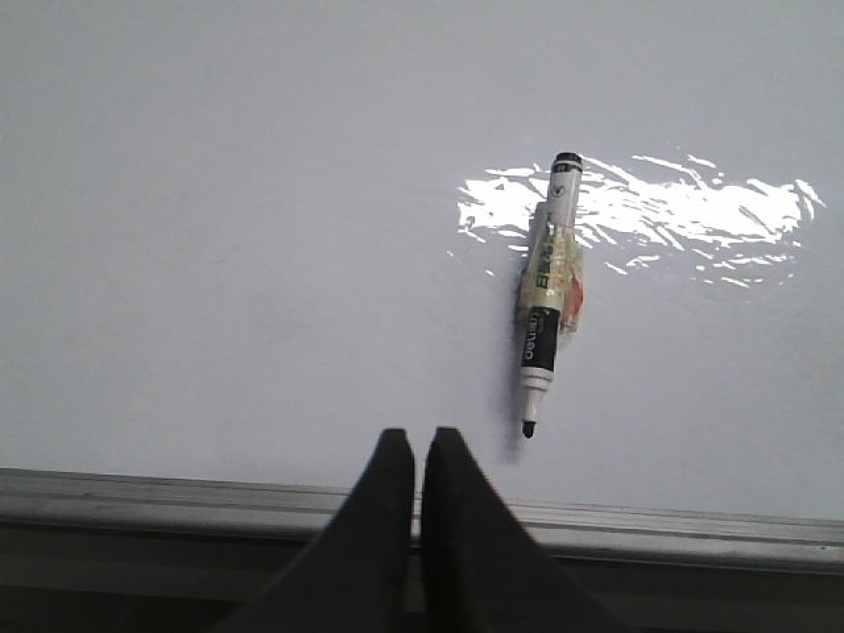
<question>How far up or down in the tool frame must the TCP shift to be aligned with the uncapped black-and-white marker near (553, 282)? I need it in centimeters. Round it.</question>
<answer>3 cm down</answer>
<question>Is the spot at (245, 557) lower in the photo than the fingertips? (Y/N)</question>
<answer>Y</answer>
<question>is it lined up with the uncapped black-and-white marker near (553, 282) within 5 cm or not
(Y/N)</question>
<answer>N</answer>
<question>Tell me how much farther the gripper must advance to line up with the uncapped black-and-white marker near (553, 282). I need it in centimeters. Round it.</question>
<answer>18 cm</answer>
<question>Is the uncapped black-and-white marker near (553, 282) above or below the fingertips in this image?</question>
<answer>above</answer>
